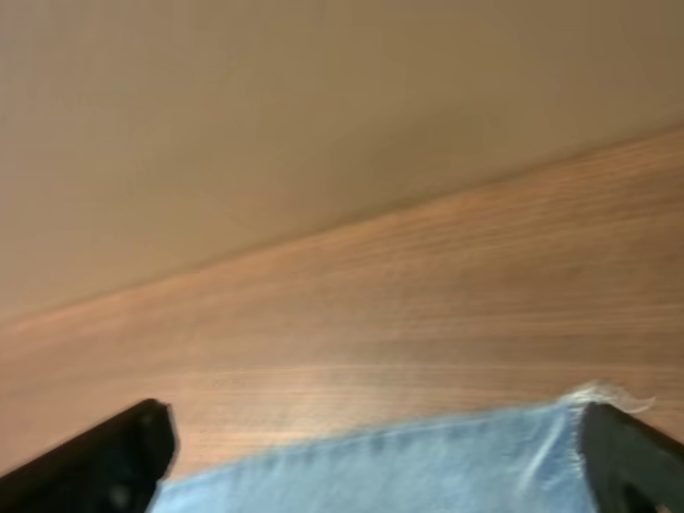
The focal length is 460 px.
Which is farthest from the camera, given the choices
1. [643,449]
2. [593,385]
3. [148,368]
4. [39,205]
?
[148,368]

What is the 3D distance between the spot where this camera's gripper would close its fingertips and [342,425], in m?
0.17

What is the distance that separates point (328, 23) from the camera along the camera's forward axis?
17.9 cm

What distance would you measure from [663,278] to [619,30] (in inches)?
4.05

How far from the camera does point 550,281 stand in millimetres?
216

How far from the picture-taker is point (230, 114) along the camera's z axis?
0.764 ft

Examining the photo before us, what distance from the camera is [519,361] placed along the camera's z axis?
0.21 metres

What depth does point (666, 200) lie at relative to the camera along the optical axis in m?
0.20

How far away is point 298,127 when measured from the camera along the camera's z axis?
23.7 cm

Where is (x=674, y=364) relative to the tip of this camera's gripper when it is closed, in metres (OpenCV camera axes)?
(0.124, 0.008, 0.077)

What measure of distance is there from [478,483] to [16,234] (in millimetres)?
387

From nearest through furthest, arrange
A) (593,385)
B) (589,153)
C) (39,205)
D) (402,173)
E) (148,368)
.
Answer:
(593,385) < (589,153) < (402,173) < (39,205) < (148,368)

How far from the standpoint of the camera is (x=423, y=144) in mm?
240

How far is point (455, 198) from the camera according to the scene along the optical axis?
27.2 cm

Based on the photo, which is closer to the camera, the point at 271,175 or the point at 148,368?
the point at 271,175

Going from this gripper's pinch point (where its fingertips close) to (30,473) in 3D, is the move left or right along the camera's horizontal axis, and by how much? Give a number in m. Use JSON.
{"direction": "left", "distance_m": 0.049}

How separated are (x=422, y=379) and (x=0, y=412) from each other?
1.646 feet

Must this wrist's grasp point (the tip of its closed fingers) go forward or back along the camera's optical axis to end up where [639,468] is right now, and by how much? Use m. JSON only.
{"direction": "back", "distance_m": 0.023}

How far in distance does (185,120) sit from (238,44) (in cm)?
6.2

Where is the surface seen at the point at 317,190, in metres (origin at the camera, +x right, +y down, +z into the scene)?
(-0.015, -0.041, 0.289)

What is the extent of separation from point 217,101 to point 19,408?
0.45m

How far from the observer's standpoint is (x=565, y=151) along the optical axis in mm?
235

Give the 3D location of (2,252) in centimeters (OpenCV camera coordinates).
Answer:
(-29.5, -0.3, 42.4)

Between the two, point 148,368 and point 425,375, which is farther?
point 148,368

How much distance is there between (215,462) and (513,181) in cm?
25.0

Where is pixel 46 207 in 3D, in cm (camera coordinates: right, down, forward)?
(-20.7, -3.5, 34.0)

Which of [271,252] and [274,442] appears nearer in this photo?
[274,442]
